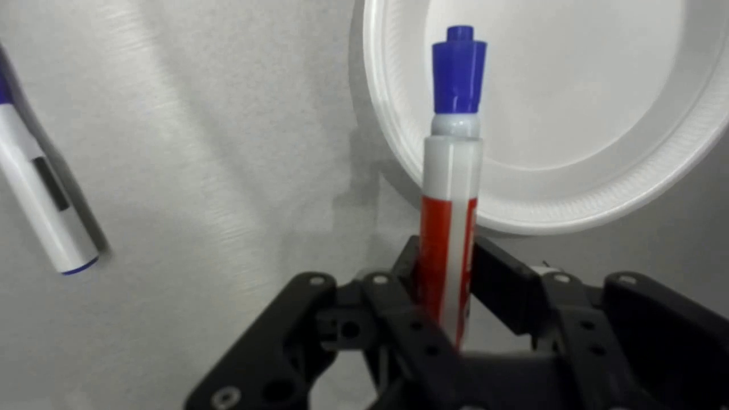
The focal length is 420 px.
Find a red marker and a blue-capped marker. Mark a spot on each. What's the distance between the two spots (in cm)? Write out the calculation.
Red marker: pixel (438, 251), depth ≈ 13.9 cm
Blue-capped marker: pixel (458, 80), depth ≈ 12.7 cm
Offset across the image ≈ 5.3 cm
Depth offset = 13.9 − 12.7 = 1.2 cm
Total distance = √(offset across the image² + depth offset²) = √(5.3² + 1.2²) = 5.4 cm
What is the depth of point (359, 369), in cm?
12.0
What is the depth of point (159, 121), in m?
0.232
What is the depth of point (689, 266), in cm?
31.4
